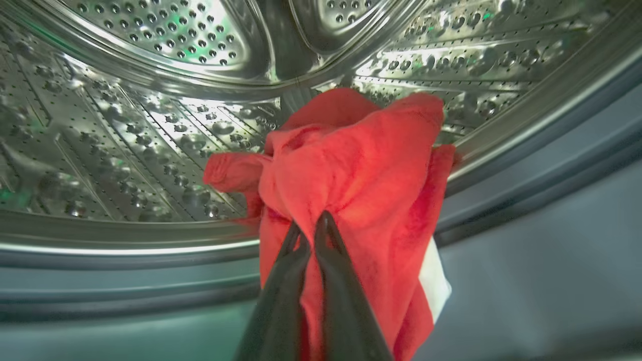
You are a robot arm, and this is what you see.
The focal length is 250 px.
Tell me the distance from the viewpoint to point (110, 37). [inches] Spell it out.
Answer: ten inches
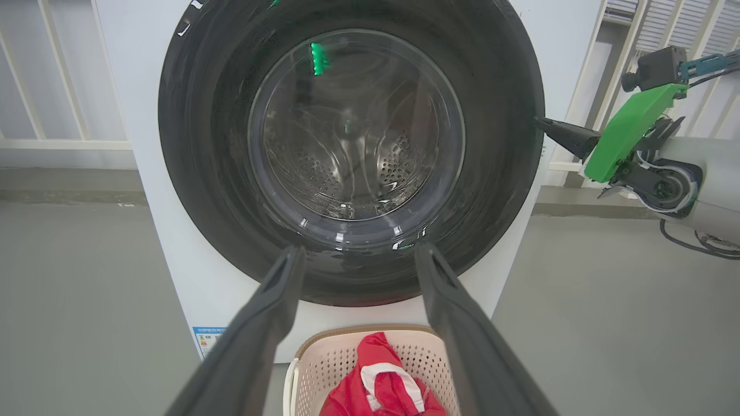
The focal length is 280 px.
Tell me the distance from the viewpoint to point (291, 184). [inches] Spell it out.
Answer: seventeen inches
